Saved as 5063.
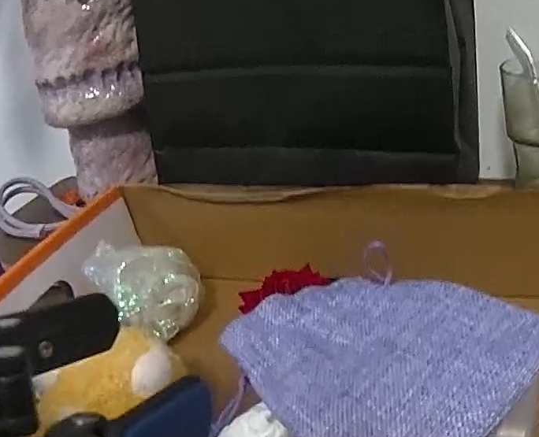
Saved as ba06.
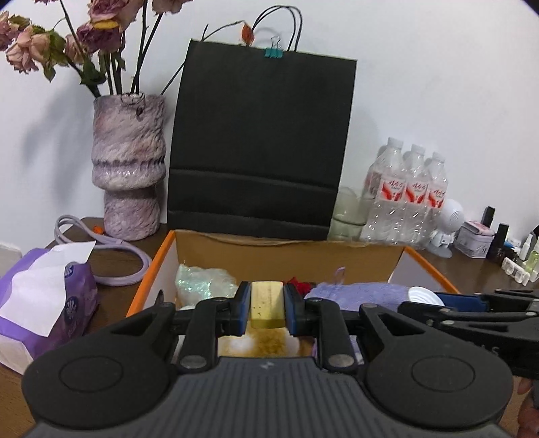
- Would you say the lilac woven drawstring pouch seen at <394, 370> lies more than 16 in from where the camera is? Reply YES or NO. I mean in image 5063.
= NO
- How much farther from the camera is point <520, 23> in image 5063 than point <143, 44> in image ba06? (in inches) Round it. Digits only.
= 7
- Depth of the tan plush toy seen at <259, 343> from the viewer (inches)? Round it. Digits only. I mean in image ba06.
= 7
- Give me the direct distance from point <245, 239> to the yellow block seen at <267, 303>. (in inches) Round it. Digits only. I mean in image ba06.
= 7
